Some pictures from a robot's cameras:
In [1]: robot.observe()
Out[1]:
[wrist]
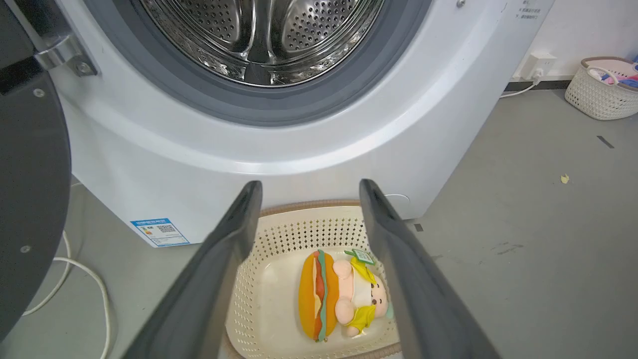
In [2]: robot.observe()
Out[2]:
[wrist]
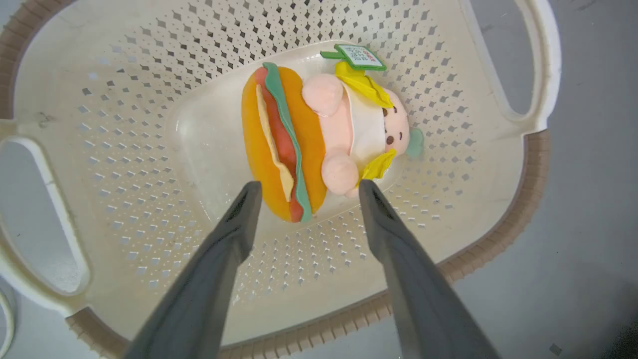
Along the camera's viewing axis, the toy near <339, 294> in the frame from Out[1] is 42 cm out.
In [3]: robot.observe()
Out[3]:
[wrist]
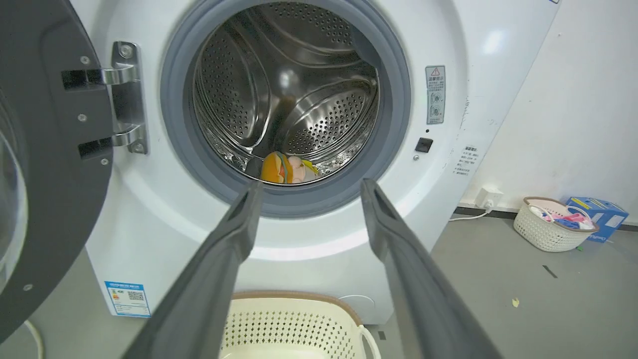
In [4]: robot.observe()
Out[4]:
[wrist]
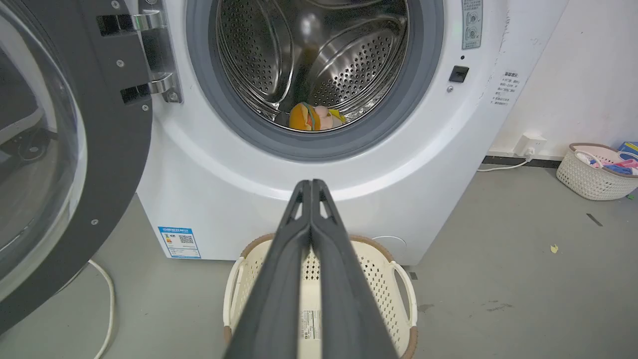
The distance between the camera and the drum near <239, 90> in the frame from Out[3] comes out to 68 cm.
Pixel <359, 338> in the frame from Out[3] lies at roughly 44 cm from the camera.
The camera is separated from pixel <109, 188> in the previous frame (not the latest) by 34 cm.
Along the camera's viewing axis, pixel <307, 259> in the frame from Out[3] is 44 cm out.
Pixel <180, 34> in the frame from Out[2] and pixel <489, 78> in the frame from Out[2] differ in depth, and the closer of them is pixel <489, 78> in the frame from Out[2].
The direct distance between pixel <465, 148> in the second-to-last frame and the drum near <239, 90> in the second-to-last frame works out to 57 cm.
